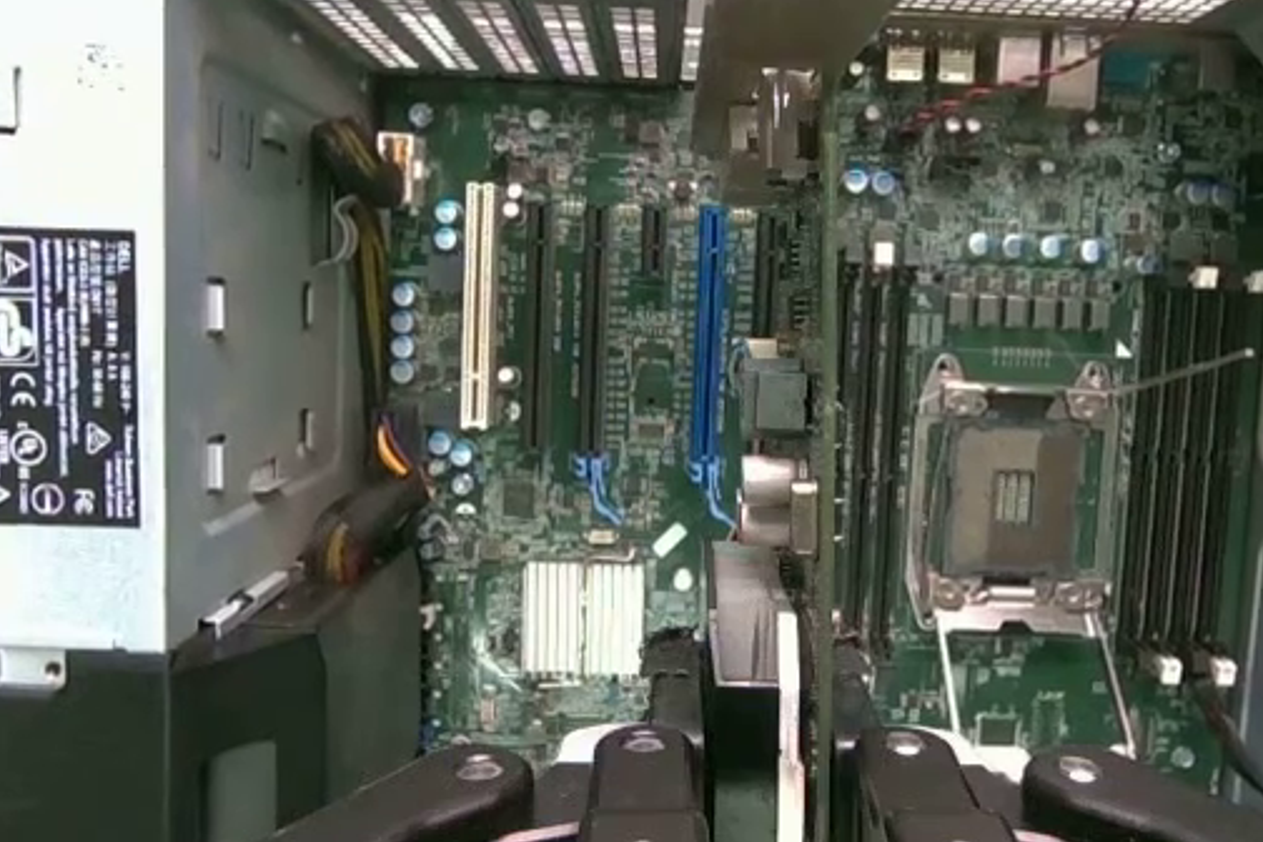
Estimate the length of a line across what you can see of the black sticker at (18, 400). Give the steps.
Physical span ≈ 6.4 cm
Edge pixels: (18, 229), (18, 522)
Apparent span = 522 - 229 = 293 px
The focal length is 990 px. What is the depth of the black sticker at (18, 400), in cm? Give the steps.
Depth = focal length × physical span / apparent span = 990 × 6.4 / 293 = 21.6 cm
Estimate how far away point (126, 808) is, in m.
0.218
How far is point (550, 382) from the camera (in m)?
0.357
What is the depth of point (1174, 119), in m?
0.359
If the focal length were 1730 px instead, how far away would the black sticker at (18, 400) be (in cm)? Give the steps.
Depth = focal length × physical span / apparent span = 1730 × 6.4 / 293 = 37.8 cm
